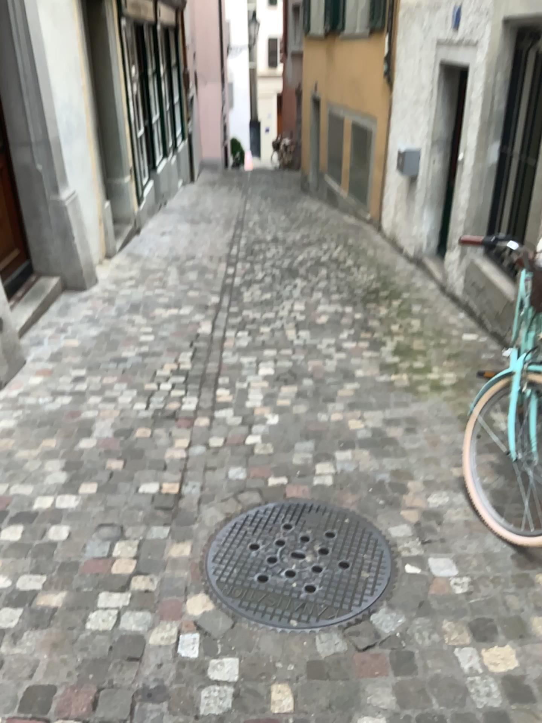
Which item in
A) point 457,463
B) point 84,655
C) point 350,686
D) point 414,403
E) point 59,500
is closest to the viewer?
point 350,686

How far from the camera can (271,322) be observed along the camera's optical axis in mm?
4797

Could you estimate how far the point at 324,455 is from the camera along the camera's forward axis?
296cm

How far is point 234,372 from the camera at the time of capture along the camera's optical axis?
3.89 m

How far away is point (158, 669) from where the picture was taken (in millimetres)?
1812

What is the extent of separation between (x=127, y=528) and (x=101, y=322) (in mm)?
2629

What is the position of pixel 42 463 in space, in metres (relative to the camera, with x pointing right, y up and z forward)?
(-1.07, -0.51, 2.86)

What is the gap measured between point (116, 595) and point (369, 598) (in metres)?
0.87

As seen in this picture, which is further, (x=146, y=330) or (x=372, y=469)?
(x=146, y=330)

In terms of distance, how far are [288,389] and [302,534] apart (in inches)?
52.3

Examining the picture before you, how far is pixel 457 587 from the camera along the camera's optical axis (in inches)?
82.4

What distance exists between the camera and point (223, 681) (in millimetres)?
1765

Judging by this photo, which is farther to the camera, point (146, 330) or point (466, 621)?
point (146, 330)

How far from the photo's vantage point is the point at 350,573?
7.19 ft

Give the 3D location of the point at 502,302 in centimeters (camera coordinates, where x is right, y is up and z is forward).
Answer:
(166, 37, 436)

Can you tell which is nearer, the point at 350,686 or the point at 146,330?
the point at 350,686

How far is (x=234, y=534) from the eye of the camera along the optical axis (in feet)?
7.91

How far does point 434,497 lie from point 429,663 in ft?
2.86

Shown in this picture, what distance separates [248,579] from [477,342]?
107 inches

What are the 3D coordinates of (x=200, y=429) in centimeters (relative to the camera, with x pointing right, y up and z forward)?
(-36, -40, 318)

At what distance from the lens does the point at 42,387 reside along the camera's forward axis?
3635 millimetres

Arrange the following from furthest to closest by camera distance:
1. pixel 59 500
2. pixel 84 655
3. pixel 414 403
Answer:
pixel 414 403, pixel 59 500, pixel 84 655

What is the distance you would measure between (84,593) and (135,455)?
2.97 feet
